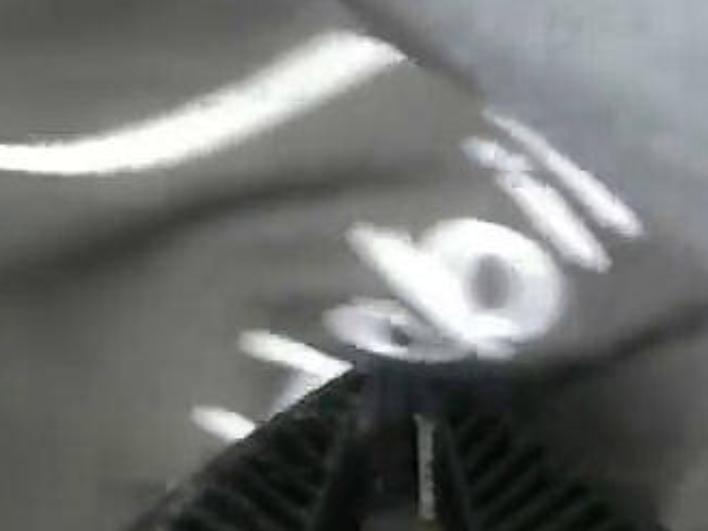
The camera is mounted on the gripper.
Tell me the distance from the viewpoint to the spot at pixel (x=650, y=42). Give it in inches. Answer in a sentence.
The distance from the camera to the spot at pixel (x=650, y=42) is 4.9 in.

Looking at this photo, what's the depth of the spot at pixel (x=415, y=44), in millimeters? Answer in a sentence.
The range from the camera to the spot at pixel (x=415, y=44) is 127 mm.

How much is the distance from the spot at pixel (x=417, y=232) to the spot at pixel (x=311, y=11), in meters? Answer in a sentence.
A string stretched from the spot at pixel (x=417, y=232) to the spot at pixel (x=311, y=11) would measure 0.029 m.

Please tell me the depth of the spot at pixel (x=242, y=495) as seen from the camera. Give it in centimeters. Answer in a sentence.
The spot at pixel (x=242, y=495) is at a depth of 10.7 cm.

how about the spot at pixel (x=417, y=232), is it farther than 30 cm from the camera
No.

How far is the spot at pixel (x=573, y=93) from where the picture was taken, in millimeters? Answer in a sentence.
Looking through the camera, the spot at pixel (x=573, y=93) is about 128 mm away.

